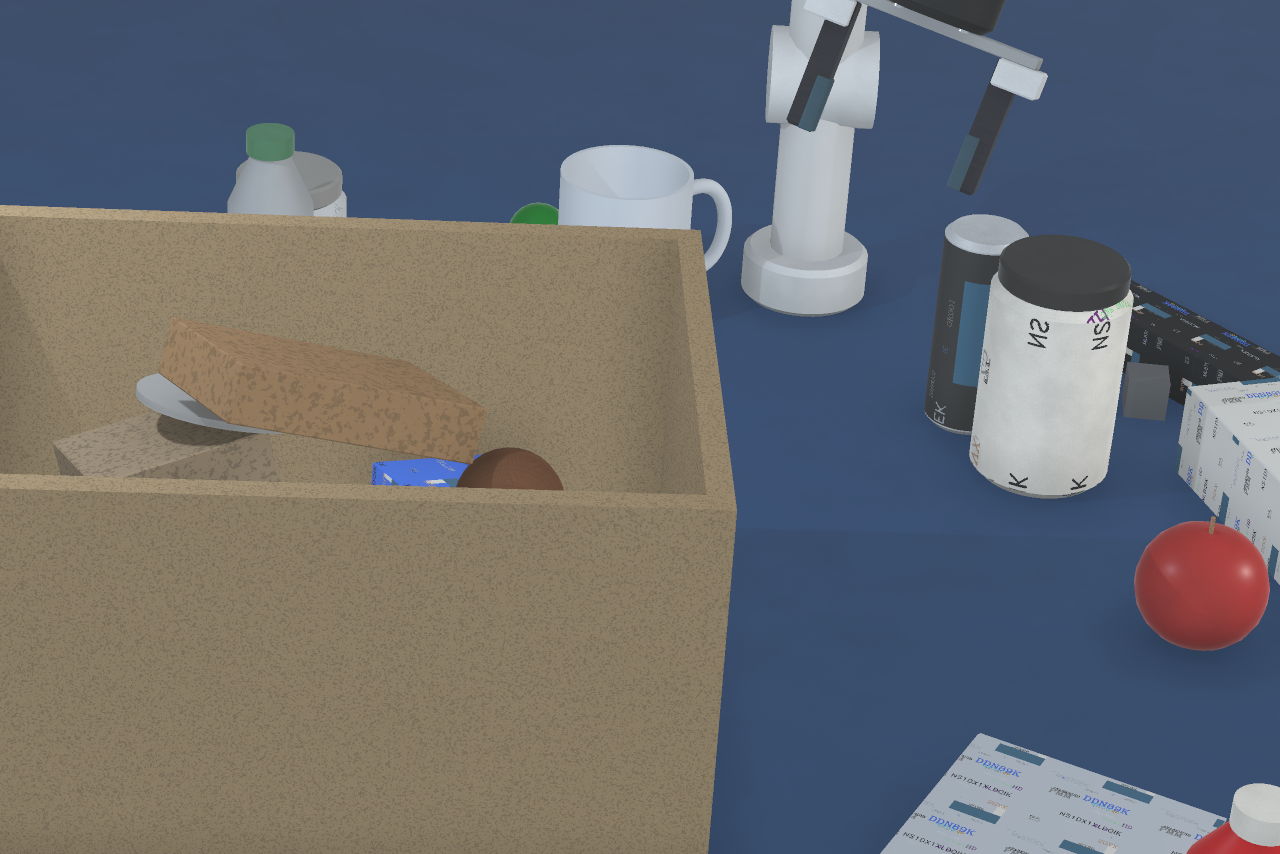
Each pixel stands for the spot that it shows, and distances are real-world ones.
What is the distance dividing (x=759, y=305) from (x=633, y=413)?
0.39 metres

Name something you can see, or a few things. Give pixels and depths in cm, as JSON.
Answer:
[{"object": "block", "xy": [1146, 391], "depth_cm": 192.3}, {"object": "box", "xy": [321, 392], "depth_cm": 145.2}]

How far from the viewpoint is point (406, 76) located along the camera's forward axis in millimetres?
2365

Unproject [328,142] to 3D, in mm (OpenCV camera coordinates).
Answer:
(-234, -214, 2243)

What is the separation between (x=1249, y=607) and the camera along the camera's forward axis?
1659 mm

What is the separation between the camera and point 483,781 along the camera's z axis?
4.708 feet

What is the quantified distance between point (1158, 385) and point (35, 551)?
0.83 meters

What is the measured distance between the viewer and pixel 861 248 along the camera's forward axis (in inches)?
80.79

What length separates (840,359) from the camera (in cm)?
198.1

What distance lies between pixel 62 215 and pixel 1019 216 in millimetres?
842

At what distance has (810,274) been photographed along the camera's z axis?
2.02 metres

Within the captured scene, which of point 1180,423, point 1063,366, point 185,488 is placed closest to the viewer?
point 185,488

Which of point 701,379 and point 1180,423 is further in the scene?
point 1180,423

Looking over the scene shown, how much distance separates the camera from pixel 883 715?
1618 millimetres

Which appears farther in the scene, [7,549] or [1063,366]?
[1063,366]

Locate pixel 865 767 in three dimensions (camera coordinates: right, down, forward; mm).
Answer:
(119, 180, 1574)

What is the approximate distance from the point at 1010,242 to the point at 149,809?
2.247 ft

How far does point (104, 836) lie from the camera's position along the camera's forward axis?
144.2 centimetres
